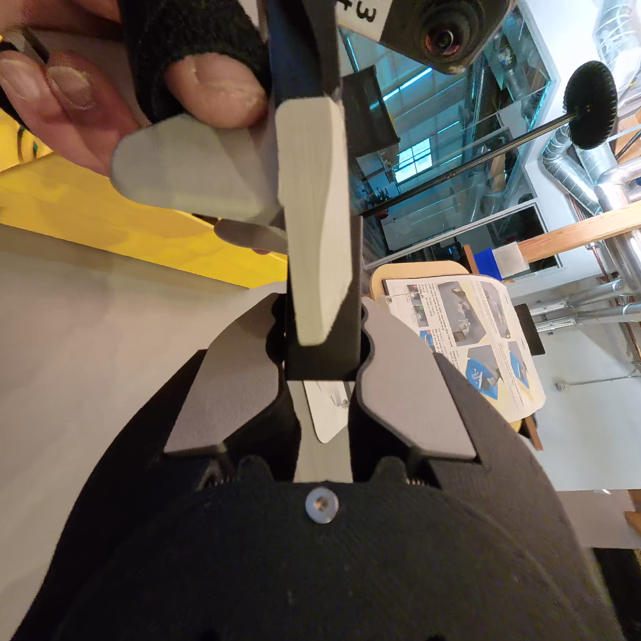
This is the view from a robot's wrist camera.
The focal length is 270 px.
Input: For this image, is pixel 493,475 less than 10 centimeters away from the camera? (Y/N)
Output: Y
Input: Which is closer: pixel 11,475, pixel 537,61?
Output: pixel 11,475
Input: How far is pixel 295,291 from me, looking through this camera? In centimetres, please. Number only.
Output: 6.6
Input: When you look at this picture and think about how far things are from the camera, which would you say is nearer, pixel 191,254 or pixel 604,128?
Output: pixel 191,254
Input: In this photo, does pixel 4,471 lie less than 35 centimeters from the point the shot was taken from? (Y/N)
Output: Y
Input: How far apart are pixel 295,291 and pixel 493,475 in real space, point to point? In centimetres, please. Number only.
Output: 6.0
